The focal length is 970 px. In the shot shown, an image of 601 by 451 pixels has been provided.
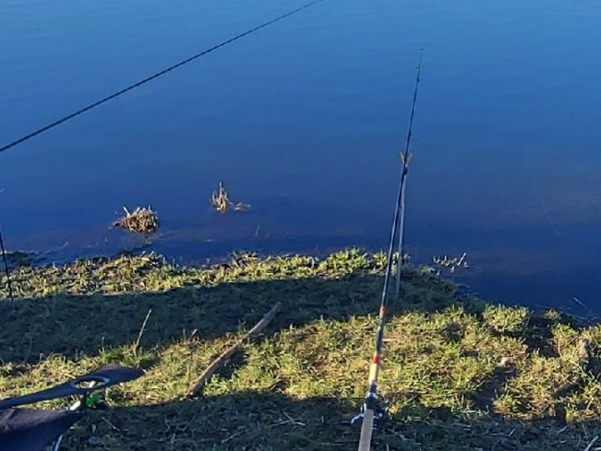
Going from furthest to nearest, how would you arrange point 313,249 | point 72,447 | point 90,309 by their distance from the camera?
point 313,249, point 90,309, point 72,447

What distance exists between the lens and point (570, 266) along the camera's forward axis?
6.04 m

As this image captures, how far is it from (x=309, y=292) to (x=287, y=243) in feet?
3.85

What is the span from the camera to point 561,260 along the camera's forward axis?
6114mm

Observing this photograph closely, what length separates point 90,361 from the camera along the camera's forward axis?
4.52 m

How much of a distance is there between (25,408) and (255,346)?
117 cm

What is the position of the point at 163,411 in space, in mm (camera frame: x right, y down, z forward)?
(-530, 731, 4015)

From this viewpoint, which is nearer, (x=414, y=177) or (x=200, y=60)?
(x=414, y=177)

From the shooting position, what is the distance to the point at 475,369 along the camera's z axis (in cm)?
436

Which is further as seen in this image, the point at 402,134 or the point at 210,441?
the point at 402,134

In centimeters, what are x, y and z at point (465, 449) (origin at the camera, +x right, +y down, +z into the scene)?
(63, 84, 369)

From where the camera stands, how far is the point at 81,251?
21.2ft

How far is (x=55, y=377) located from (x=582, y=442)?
2215 mm

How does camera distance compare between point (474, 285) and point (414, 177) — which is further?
point (414, 177)

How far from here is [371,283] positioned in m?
5.50

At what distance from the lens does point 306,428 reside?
3865 mm

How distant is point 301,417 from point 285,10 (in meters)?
10.4

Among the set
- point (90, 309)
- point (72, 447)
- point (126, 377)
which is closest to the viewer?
point (126, 377)

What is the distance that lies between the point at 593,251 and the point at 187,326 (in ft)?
9.18

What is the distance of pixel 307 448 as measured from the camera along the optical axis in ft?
12.2

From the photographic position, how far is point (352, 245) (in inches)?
253

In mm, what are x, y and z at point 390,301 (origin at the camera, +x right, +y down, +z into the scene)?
(490, 404, 5268)

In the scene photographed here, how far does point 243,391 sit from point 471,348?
1.13 meters
